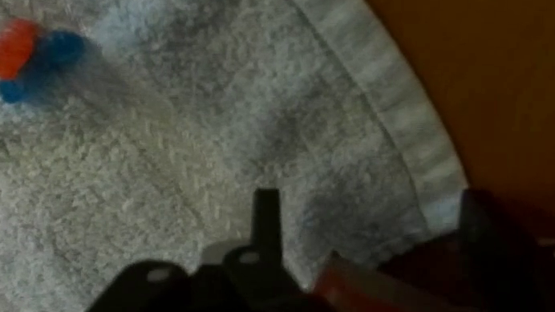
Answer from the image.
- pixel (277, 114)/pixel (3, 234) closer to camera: pixel (277, 114)
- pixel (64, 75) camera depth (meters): 0.171
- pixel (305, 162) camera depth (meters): 0.177
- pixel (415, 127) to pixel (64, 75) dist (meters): 0.103
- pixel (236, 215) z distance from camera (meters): 0.186
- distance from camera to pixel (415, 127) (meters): 0.169
